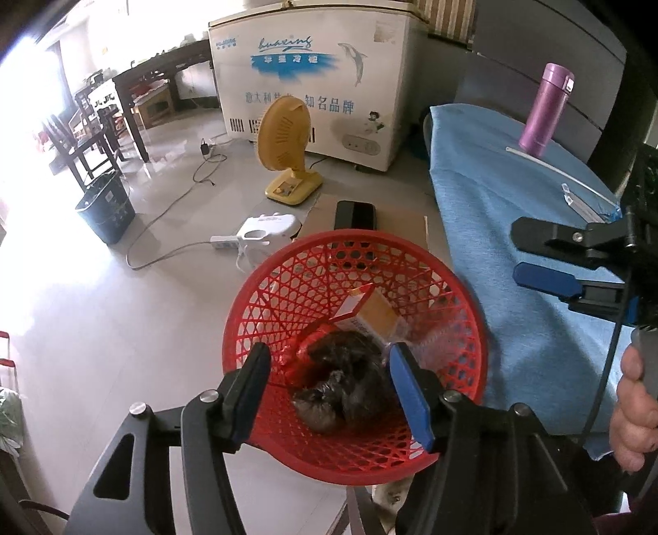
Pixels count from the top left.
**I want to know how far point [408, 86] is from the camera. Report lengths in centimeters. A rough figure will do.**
~81 cm

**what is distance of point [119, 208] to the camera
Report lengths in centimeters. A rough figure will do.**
~91 cm

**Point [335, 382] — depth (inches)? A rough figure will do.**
~9 in

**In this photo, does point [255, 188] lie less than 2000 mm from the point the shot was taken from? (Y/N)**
Y

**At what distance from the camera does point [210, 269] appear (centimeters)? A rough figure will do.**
~88 cm

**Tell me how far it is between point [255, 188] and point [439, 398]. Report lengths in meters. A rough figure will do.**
~1.22 m

